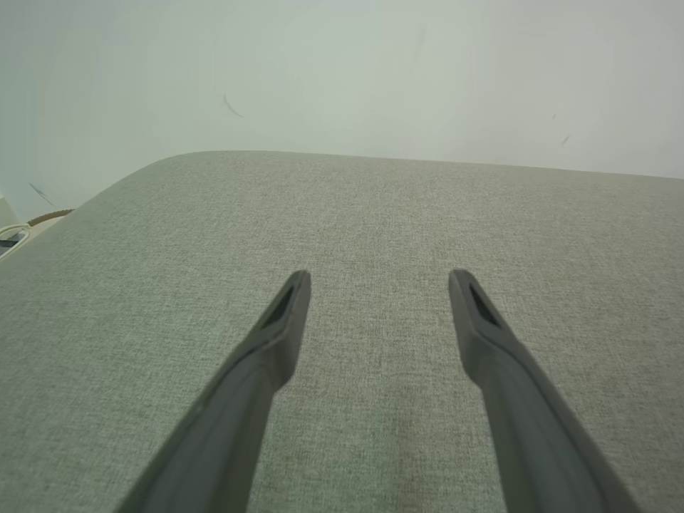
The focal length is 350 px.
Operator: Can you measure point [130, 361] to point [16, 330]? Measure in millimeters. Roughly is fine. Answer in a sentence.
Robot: A string stretched from point [130, 361] to point [16, 330] would measure 84 mm.
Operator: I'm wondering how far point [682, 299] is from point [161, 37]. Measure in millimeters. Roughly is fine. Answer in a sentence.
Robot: The vector from point [161, 37] to point [682, 299] has a length of 691 mm.
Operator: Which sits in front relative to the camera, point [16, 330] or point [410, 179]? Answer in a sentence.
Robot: Checking point [16, 330] against point [410, 179], the one with less depth is point [16, 330].
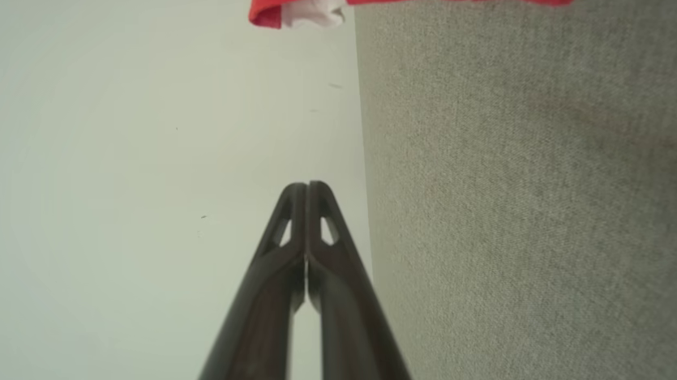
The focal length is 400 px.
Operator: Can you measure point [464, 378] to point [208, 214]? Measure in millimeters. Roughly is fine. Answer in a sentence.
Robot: A string stretched from point [464, 378] to point [208, 214] would measure 455 mm.
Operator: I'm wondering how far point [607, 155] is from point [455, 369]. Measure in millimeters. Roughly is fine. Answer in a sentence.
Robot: The vector from point [455, 369] to point [607, 155] has a length of 198 mm.
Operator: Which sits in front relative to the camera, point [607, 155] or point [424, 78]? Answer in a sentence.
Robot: Checking point [607, 155] against point [424, 78], the one with less depth is point [607, 155].
